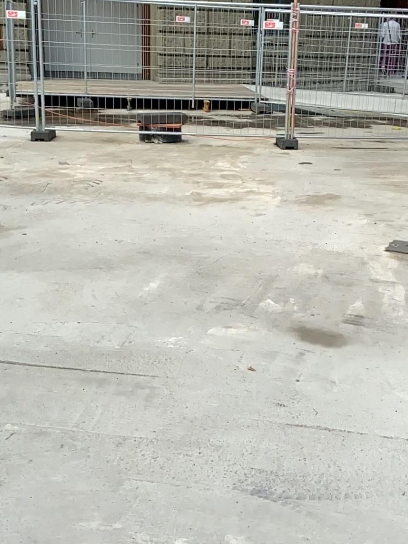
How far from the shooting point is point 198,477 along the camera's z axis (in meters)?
2.63

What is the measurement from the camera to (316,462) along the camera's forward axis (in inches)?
107

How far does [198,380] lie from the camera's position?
3356mm

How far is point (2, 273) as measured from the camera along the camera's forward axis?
183 inches

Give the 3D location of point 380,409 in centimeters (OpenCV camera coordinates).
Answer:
(73, 57, 313)

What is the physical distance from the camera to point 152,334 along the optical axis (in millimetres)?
3837

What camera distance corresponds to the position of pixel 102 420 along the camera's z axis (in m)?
3.00

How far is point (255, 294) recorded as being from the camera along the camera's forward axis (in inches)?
175

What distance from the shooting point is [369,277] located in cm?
485

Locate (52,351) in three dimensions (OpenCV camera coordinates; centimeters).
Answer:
(-70, 37, 359)

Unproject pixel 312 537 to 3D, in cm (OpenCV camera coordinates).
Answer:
(33, 81, 233)

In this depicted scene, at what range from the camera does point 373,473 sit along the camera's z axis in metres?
2.66
